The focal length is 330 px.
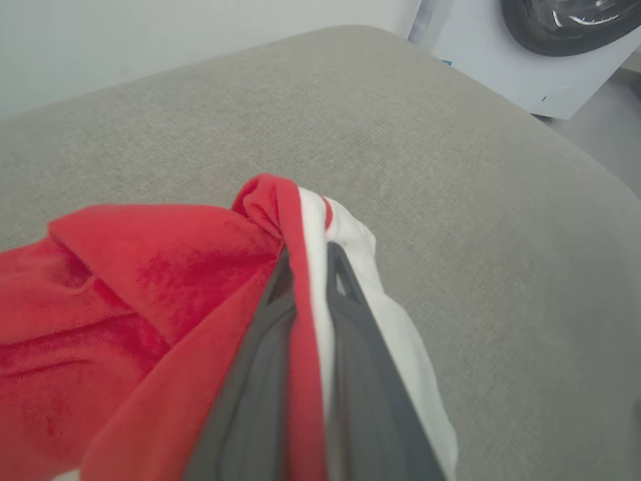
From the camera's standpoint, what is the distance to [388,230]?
242mm

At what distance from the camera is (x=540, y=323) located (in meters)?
0.233

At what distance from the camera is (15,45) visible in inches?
14.07

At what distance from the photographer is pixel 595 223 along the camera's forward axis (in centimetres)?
31.0

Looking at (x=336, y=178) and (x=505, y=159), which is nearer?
(x=336, y=178)

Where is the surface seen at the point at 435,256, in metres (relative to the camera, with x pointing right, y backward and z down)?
(0.084, -0.240, 0.012)

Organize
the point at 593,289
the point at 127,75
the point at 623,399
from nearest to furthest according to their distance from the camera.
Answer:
the point at 623,399
the point at 593,289
the point at 127,75

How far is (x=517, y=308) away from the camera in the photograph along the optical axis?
0.234 m

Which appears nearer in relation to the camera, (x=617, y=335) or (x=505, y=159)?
(x=617, y=335)

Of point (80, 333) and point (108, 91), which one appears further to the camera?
point (108, 91)

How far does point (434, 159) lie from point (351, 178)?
93 mm

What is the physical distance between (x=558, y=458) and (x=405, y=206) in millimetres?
189

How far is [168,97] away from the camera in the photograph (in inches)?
11.61

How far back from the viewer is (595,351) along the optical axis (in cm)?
23.6

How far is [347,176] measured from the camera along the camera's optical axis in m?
0.267

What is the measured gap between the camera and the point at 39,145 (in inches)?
9.41

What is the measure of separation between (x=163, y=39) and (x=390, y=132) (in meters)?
0.397

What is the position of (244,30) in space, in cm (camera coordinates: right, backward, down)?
(-13.5, -56.5, -37.3)

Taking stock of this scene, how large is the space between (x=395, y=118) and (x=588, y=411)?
0.944 ft

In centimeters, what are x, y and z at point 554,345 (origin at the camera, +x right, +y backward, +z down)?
(16.6, -22.8, 7.4)

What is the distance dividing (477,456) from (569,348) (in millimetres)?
114

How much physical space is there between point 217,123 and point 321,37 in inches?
9.35

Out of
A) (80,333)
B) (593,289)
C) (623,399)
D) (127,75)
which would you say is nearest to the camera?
(80,333)
